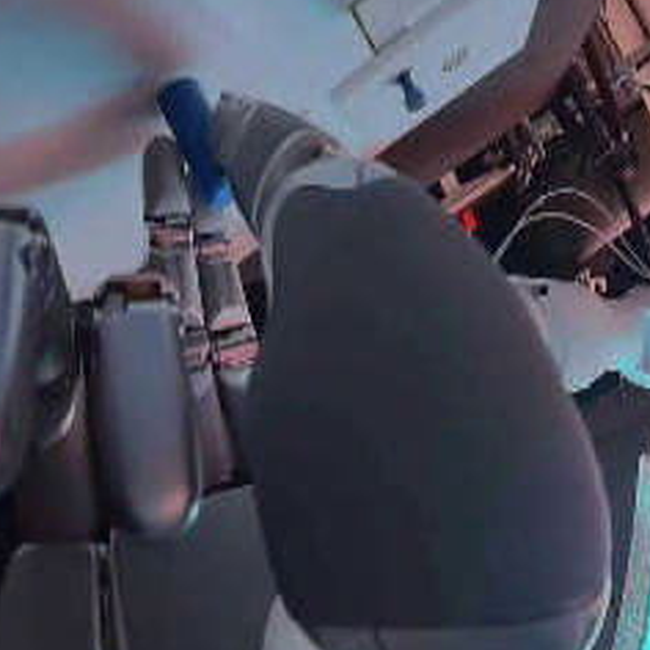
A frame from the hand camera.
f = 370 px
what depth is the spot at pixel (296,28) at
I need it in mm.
Somewhere near 132 mm.
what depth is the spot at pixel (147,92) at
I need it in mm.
Somewhere near 117 mm.
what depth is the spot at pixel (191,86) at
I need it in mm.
Somewhere near 112 mm.
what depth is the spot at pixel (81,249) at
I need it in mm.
Somewhere near 186 mm.
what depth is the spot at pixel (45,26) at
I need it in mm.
Somewhere near 69 mm.
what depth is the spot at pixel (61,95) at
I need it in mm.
Somewhere near 92 mm.
